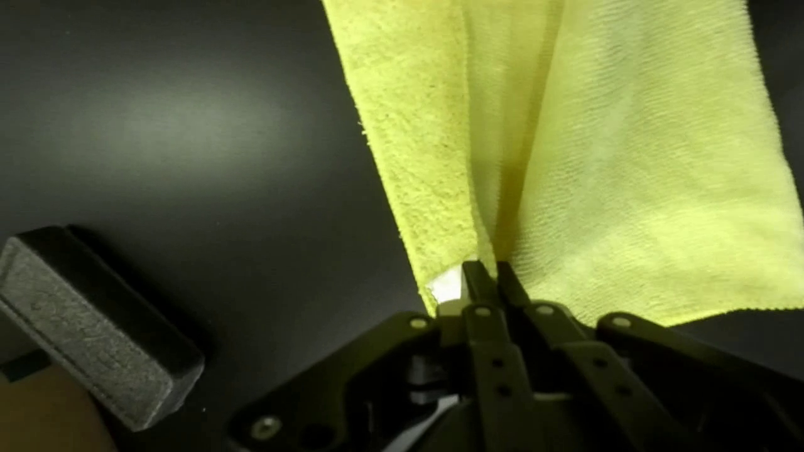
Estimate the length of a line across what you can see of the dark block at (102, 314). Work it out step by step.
Actual size ~ 6.1 cm
Endpoints: (58, 362), (129, 286)
Apparent size = sqrt((129 - 58)**2 + (362 - 286)**2) = 104 px
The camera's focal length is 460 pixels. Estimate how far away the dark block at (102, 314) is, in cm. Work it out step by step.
Distance from the camera = focal length * actual size / apparent size = 460 * 6.1 / 104 = 27.0 cm
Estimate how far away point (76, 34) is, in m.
0.263
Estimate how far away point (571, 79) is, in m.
0.166
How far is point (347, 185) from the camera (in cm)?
23.5
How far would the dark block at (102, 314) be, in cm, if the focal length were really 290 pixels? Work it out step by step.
Distance from the camera = focal length * actual size / apparent size = 290 * 6.1 / 104 = 17.0 cm
